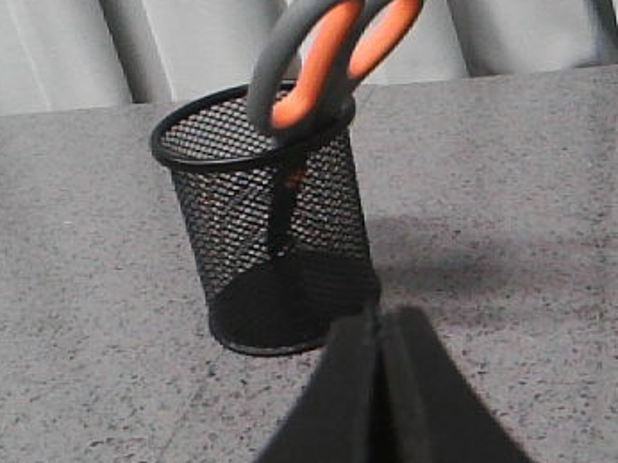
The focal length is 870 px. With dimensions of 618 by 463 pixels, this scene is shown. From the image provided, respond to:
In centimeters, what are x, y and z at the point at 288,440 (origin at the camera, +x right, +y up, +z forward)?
(-0.2, -1.9, 8.5)

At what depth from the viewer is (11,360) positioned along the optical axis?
43.3 centimetres

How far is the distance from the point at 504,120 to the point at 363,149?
0.308ft

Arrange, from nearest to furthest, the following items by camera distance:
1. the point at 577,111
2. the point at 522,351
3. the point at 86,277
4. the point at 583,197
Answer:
the point at 522,351 < the point at 583,197 < the point at 86,277 < the point at 577,111

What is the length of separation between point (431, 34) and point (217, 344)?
0.342 m

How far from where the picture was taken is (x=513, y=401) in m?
0.332

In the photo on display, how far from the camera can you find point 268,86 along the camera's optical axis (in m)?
0.297

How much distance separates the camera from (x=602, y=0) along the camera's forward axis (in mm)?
625

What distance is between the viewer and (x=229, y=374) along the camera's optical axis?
38.6 centimetres

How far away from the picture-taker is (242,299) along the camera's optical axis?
0.384m

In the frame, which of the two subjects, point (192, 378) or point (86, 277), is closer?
point (192, 378)

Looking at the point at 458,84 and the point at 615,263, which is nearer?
the point at 615,263

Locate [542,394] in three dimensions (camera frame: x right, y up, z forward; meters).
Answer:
(0.088, -0.061, 0.332)

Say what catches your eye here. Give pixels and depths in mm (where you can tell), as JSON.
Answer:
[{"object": "wire-mesh bucket", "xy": [270, 229]}, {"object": "scissors", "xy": [334, 58], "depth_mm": 308}]

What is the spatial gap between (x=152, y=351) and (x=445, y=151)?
0.222m

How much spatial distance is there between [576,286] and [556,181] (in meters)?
0.103

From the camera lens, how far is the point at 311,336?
387mm

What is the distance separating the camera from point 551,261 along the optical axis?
406mm
